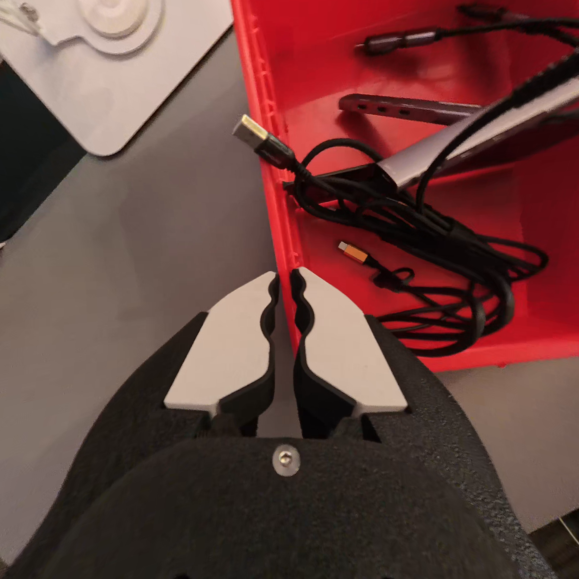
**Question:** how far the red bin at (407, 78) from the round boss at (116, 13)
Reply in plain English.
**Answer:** They're about 255 mm apart.

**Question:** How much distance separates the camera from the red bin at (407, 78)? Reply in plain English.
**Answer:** Maybe 201 mm.

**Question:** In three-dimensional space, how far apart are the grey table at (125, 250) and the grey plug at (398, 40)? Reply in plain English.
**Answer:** The distance is about 300 mm.

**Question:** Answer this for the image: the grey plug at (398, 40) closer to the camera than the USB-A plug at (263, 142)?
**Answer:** No.

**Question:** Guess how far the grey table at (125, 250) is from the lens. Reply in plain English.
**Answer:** About 249 mm.

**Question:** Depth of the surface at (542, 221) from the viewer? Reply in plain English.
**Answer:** About 187 mm.

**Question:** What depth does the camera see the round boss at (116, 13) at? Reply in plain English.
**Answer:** It's roughly 209 mm from the lens.

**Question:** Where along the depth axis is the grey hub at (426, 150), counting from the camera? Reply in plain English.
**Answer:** The grey hub at (426, 150) sits about 142 mm away.

